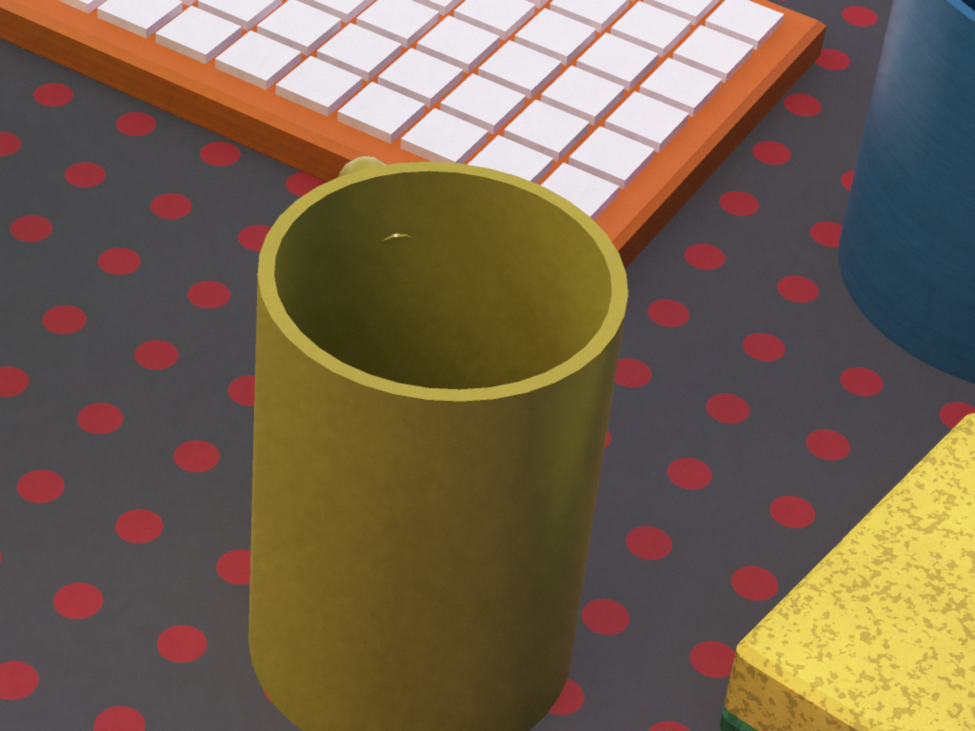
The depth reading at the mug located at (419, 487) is 44.6 centimetres.
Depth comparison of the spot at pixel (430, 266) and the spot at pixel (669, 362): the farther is the spot at pixel (669, 362).
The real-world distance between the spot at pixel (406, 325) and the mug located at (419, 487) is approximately 6.7 centimetres.
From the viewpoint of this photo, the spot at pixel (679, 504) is 56.0 centimetres away.
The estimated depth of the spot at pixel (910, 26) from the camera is 56.7 centimetres.
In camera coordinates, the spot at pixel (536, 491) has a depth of 45.5 centimetres.
